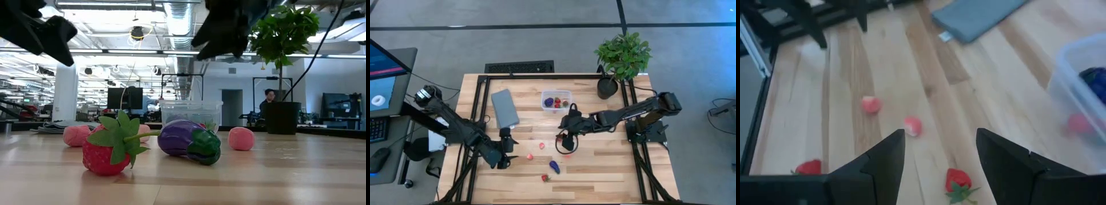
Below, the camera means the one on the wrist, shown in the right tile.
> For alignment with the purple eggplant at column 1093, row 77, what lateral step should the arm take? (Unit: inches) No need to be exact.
right 8 in
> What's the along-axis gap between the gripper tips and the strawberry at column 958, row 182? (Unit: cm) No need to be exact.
about 8 cm
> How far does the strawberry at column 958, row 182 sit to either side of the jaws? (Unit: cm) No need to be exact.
right 3 cm
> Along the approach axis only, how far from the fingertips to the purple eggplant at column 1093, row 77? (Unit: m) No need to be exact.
about 0.14 m
